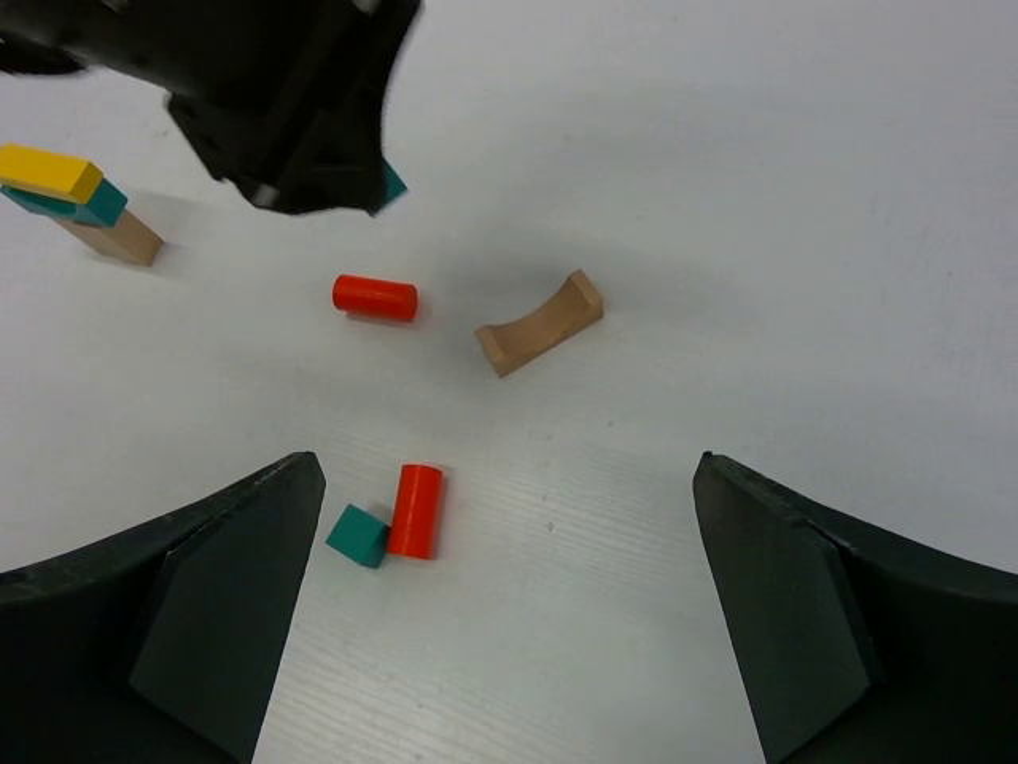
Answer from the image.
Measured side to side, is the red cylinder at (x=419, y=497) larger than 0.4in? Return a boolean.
True
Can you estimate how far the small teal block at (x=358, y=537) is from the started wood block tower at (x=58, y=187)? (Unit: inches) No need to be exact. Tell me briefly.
Estimated: 11in.
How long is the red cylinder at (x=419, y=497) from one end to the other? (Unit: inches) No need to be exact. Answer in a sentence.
It's about 2in long.
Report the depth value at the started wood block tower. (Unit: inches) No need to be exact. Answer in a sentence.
That's 15in.
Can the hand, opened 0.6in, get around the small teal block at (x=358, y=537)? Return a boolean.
False
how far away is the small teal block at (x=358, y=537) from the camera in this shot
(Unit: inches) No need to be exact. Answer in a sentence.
It's 13in away.
